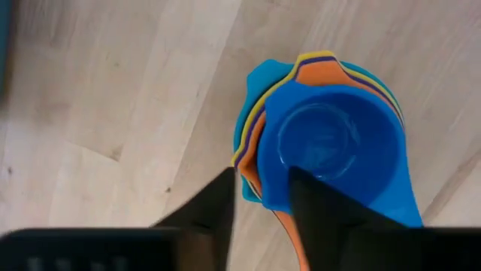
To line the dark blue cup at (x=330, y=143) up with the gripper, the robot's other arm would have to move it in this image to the left.
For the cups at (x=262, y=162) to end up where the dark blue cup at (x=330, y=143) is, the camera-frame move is 36mm right, 8mm up and 17mm forward.
